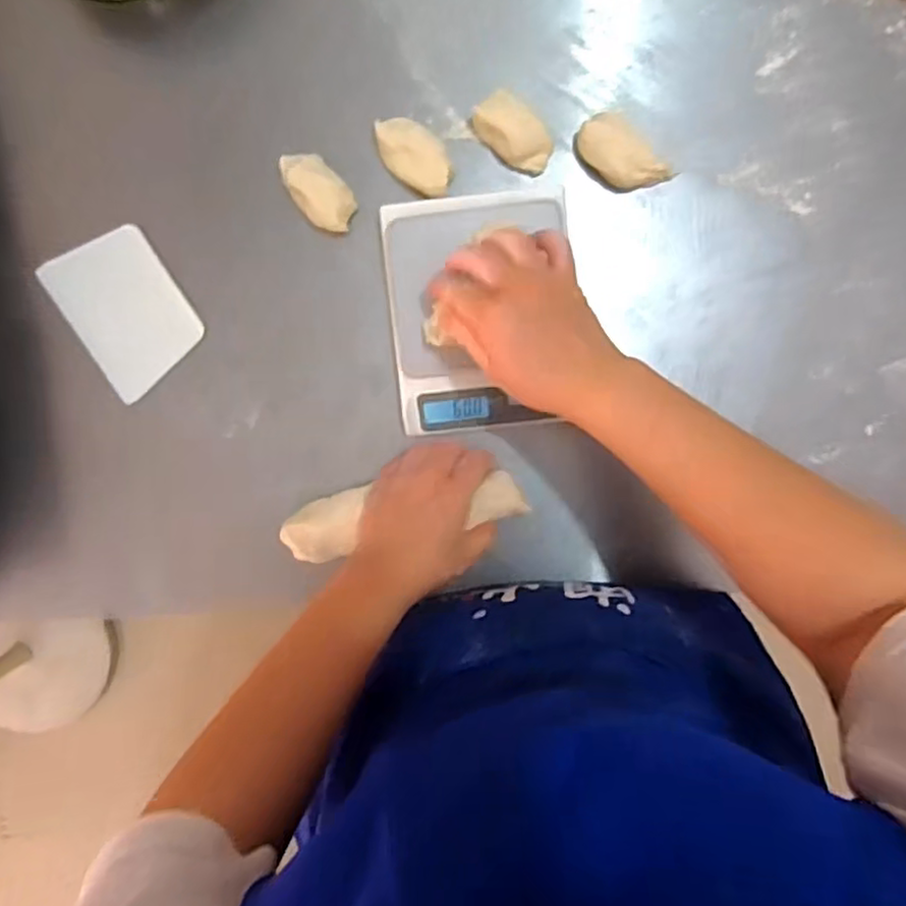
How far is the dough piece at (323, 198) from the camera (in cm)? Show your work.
Endpoints: (282, 155), (348, 232)
Actual span ~ 8.1 cm
Span in the image = sqrt((348 - 282)**2 + (232 - 155)**2) = 101 px
Focal length ~ 680 px
Distance = focal length * actual span / span in the image = 680 * 8.1 / 101 = 54.5 cm
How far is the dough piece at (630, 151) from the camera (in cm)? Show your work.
Endpoints: (585, 121), (651, 186)
Actual span ~ 7.5 cm
Span in the image = sqrt((651 - 585)**2 + (186 - 121)**2) = 93 px
Distance = focal length * actual span / span in the image = 680 * 7.5 / 93 = 54.8 cm
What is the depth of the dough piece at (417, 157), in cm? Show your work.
Endpoints: (375, 122), (449, 184)
Actual span ~ 7.8 cm
Span in the image = sqrt((449 - 375)**2 + (184 - 122)**2) = 97 px
Distance = focal length * actual span / span in the image = 680 * 7.8 / 97 = 54.7 cm
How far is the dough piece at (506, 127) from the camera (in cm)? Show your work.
Endpoints: (479, 103), (546, 168)
Actual span ~ 7.4 cm
Span in the image = sqrt((546 - 479)**2 + (168 - 103)**2) = 93 px
Distance = focal length * actual span / span in the image = 680 * 7.4 / 93 = 54.1 cm
